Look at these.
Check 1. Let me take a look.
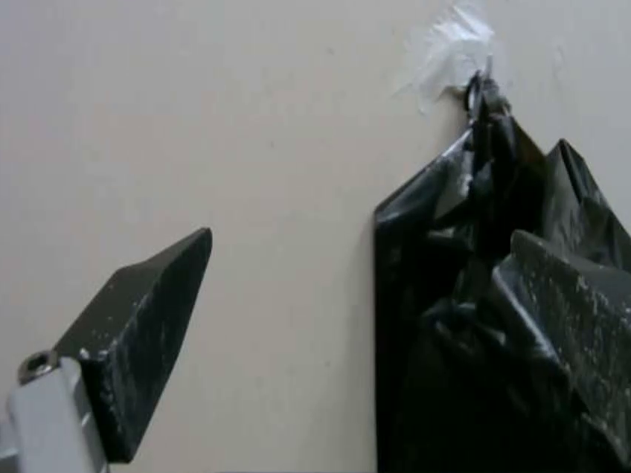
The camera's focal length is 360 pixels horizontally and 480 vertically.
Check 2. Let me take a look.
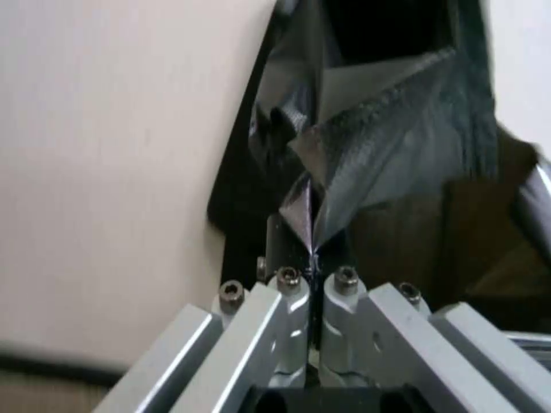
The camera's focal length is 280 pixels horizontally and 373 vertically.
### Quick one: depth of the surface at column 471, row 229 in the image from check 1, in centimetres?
approx. 37.4 centimeters

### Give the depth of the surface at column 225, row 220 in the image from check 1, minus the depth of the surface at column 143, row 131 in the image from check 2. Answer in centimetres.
-7.5 centimeters

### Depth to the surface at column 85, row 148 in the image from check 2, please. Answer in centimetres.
approx. 45.2 centimeters

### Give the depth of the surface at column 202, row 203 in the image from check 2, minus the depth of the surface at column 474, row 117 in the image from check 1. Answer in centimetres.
11.5 centimeters

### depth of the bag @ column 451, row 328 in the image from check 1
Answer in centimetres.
approx. 36.7 centimeters

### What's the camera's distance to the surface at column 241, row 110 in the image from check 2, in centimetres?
approx. 44.5 centimeters

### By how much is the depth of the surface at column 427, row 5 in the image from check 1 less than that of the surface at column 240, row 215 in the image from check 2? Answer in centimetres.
6.7 centimeters

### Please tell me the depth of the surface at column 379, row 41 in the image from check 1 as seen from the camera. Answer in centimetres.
approx. 41.5 centimeters

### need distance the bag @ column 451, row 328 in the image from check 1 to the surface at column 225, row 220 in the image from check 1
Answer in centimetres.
approx. 24.9 centimeters

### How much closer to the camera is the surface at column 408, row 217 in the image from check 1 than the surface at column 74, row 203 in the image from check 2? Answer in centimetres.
9.7 centimeters

